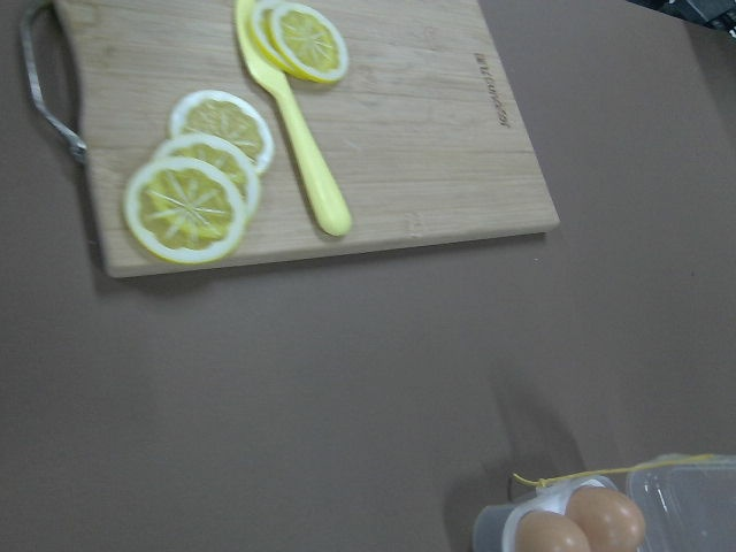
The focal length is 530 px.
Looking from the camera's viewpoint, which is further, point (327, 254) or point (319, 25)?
point (319, 25)

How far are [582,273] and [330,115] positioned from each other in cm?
24.8

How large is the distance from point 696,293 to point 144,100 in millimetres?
508

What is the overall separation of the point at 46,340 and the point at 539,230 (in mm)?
343

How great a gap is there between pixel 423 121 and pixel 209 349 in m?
0.224

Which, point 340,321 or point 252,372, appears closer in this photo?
point 252,372

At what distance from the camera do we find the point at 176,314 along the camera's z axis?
28.3cm

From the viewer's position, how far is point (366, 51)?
0.386 meters

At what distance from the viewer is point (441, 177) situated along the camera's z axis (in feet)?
1.254

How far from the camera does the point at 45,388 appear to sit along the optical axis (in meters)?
0.245

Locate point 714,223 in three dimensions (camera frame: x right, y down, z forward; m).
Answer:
(0.375, -0.060, 0.578)

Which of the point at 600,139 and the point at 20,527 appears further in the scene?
the point at 600,139

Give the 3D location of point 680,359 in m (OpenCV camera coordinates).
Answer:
(0.277, 0.071, 0.475)

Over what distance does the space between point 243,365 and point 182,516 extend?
79 mm

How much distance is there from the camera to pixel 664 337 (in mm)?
474

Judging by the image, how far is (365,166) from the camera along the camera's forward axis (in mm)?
353

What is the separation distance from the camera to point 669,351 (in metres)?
0.472

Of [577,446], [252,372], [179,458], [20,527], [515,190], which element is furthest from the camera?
[515,190]

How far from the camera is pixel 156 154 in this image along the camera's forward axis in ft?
0.917

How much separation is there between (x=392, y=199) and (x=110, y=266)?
0.177 m

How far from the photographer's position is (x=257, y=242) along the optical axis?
30.0 centimetres

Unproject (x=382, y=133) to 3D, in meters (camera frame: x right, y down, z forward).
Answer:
(0.010, -0.100, 0.369)

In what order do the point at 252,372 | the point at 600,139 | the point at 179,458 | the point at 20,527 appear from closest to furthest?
the point at 20,527 → the point at 179,458 → the point at 252,372 → the point at 600,139
